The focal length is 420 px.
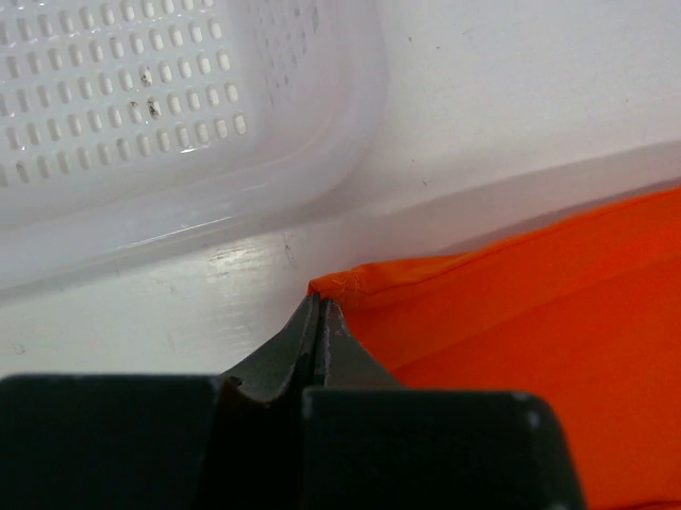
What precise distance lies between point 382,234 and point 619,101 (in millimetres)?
156

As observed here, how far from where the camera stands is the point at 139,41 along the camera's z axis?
20.3cm

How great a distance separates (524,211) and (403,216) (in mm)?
69

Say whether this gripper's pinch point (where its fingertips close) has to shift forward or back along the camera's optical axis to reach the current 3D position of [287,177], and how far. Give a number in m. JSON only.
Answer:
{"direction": "back", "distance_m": 0.035}

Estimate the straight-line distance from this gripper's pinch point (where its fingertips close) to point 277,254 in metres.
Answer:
0.076

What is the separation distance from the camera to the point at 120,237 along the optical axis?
111 millimetres

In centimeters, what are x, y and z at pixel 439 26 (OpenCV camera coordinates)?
(5.4, -12.4, 22.0)

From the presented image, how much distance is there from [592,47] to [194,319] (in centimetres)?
26.3

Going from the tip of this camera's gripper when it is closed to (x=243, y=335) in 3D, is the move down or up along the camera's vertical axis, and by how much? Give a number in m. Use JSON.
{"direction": "down", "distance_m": 0.023}

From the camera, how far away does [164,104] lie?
205 mm

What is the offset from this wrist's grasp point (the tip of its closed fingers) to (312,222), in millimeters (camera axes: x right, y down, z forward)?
(-8, -36, 70)

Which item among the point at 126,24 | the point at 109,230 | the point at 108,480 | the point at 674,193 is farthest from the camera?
the point at 674,193

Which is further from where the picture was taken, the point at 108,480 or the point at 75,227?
the point at 75,227

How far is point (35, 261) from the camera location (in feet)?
0.365

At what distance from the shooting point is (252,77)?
210 mm

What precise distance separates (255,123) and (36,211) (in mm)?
116

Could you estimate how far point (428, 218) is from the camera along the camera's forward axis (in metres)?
0.225

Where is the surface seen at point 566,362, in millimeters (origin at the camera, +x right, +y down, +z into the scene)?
(132, 61, 240)

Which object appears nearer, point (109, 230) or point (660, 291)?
point (109, 230)

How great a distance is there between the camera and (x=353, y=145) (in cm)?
11.5

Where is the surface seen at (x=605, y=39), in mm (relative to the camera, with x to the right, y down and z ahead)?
(149, -122, 230)

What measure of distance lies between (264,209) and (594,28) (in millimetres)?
229

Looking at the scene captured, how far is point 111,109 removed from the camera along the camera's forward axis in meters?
0.203

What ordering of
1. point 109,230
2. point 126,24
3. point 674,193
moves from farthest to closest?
point 674,193
point 126,24
point 109,230

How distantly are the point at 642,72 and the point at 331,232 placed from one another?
0.651ft

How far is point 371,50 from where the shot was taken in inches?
4.64
